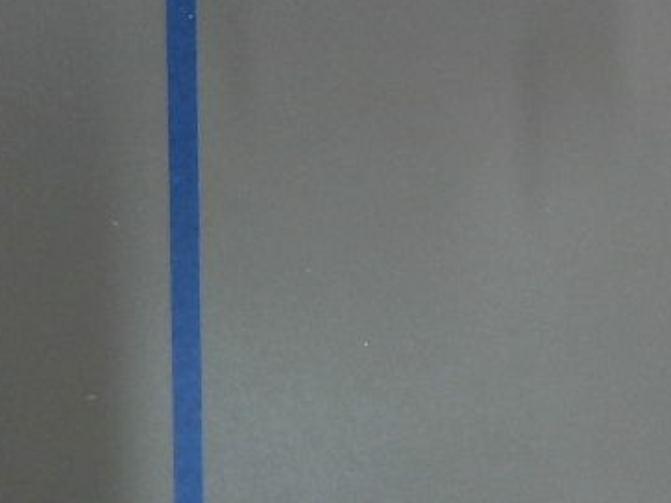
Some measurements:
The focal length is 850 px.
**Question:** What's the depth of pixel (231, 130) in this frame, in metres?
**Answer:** 0.291 m.

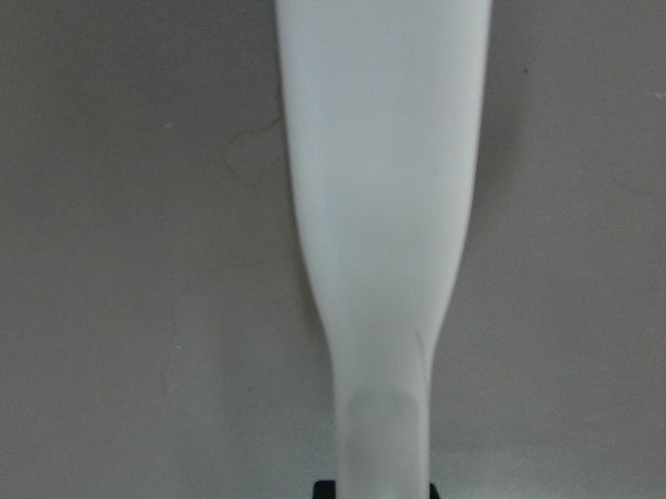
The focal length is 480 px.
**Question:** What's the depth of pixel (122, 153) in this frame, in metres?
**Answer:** 0.165 m.

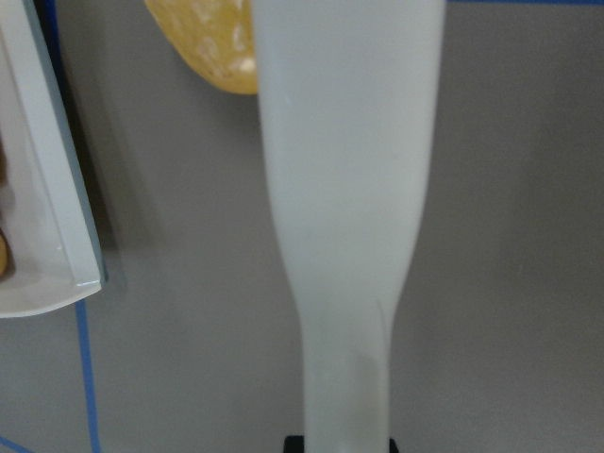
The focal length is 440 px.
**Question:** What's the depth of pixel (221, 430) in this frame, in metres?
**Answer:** 0.305 m.

